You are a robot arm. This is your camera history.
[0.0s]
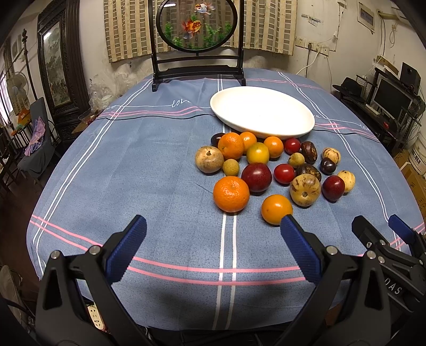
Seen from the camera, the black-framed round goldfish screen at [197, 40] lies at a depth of 18.7in.
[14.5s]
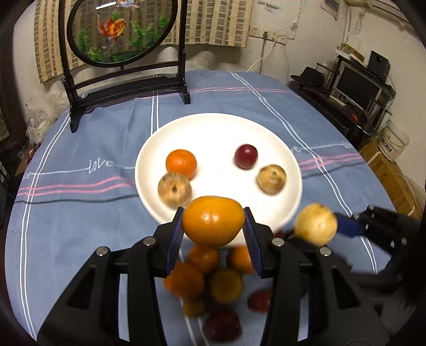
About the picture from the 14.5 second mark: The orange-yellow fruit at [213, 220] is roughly 1.5in across.
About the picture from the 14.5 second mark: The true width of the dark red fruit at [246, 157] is 1.4in.
